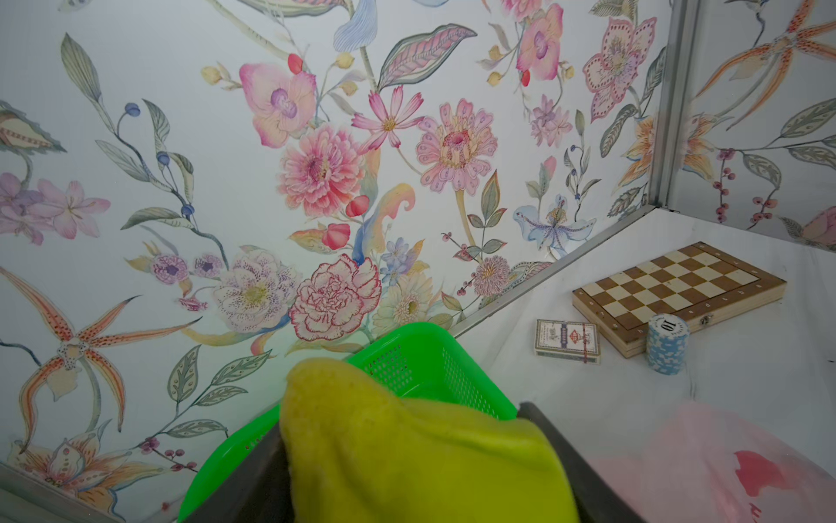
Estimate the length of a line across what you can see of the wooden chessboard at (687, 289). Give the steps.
Physical size ≈ 24.7 cm
Opposite edges: (597, 325), (751, 265)
Size in the image = √((751 − 597)² + (325 − 265)²) = 165 px
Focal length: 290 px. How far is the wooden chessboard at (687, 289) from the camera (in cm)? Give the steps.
Depth = focal length × physical size / size in the image = 290 × 24.7 / 165 = 43.4 cm
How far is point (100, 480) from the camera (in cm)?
41.7
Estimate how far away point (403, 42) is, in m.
0.389
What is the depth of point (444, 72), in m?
0.424
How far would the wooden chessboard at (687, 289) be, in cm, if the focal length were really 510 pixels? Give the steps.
Depth = focal length × physical size / size in the image = 510 × 24.7 / 165 = 76.3 cm
